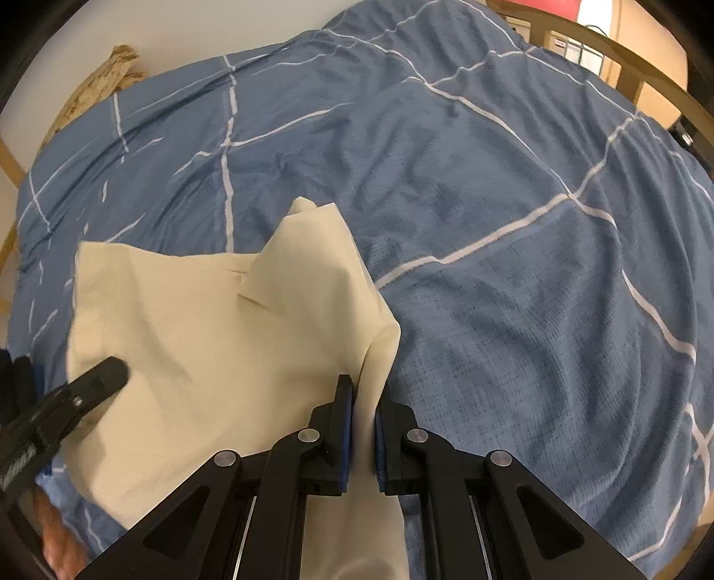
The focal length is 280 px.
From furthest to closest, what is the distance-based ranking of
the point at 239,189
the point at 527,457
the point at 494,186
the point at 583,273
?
the point at 239,189
the point at 494,186
the point at 583,273
the point at 527,457

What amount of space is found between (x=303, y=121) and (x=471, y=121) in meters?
0.218

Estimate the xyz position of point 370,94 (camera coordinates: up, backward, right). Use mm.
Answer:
(311, -314, 14)

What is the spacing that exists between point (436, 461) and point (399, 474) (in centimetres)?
1.2

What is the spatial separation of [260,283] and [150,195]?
327 millimetres

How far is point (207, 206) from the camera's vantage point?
0.899ft

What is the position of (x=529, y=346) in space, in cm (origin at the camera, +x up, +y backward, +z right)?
(-2.4, -13.9, 10.0)

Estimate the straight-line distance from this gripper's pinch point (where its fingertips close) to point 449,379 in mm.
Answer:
56

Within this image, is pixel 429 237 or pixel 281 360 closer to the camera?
pixel 281 360

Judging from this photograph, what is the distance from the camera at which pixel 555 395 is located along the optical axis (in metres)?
0.123

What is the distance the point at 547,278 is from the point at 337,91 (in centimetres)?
39.2

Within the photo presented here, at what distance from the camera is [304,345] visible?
140mm

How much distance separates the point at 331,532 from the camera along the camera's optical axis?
0.090 metres

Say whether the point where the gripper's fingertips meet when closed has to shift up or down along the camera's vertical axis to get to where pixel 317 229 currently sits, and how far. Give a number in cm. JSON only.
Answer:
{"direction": "up", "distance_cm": 7.1}

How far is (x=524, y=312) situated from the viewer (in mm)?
151

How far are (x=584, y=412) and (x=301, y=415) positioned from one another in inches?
6.42

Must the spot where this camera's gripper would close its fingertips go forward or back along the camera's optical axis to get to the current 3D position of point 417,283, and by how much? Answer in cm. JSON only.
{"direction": "forward", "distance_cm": 5.5}

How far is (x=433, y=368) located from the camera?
0.157 meters

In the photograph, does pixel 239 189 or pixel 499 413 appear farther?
pixel 239 189

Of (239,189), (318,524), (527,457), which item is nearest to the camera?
(318,524)

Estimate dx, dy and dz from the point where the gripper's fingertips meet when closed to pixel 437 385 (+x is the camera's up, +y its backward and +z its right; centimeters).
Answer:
(-1.0, -2.3, 4.4)

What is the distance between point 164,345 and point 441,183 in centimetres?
24.7

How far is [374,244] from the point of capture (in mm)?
207

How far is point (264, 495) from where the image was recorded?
54mm

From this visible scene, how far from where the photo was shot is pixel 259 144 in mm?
301

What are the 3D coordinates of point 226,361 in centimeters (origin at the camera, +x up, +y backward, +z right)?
(-3.2, -14.2, -7.7)

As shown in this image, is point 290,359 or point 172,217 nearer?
point 290,359
